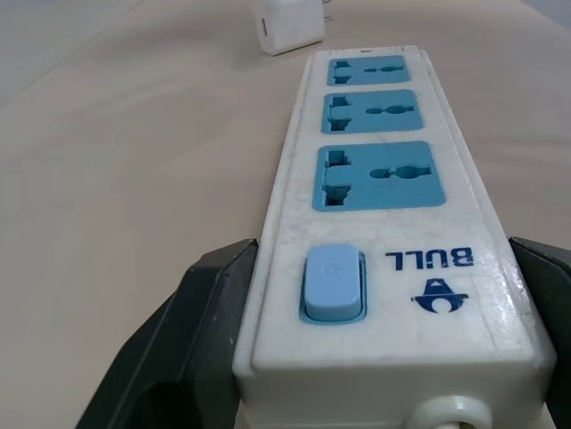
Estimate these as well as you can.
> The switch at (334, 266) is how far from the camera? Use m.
0.087 m
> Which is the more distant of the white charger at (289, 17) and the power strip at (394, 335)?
the white charger
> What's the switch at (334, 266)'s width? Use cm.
1.1 cm
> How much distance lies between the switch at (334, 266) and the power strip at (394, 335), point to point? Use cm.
1.8 cm
